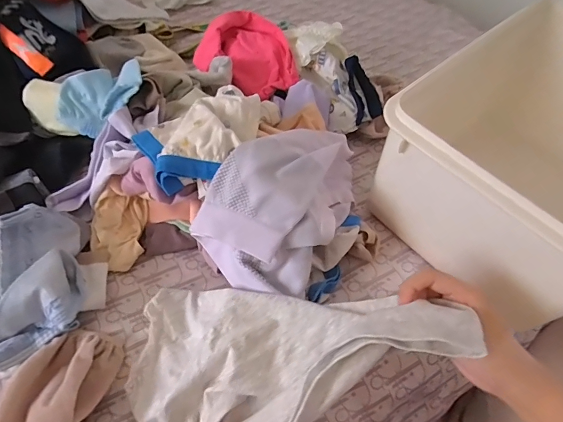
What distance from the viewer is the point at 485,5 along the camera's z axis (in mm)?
1194

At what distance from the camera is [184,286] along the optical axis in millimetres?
456

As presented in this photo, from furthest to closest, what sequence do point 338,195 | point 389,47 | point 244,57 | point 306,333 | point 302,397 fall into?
point 389,47 > point 244,57 > point 338,195 > point 306,333 > point 302,397

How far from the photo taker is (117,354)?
39.6 centimetres

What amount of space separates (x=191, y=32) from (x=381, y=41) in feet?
1.23

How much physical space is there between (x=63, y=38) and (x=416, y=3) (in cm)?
71.5

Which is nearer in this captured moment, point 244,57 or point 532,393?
point 532,393

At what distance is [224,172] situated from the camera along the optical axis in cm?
41.7

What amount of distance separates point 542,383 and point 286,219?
259 mm

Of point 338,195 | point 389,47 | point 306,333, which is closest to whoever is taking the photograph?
point 306,333

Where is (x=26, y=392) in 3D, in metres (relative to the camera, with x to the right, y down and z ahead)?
(-0.235, 0.168, 0.353)

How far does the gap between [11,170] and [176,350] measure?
1.109 feet

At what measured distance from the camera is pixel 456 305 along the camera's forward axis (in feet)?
1.11

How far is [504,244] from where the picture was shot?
1.173 ft

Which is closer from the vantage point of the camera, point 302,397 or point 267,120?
point 302,397

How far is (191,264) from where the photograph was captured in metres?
0.48

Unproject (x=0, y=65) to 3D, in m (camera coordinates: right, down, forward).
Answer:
(-0.370, -0.192, 0.503)

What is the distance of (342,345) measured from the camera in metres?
0.30

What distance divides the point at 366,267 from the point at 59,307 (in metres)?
0.34

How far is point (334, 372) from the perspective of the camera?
1.012 ft

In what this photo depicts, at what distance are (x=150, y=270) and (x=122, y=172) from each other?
123 mm

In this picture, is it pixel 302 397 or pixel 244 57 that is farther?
pixel 244 57

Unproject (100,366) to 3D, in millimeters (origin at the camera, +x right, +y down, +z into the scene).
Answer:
(-180, 155, 380)
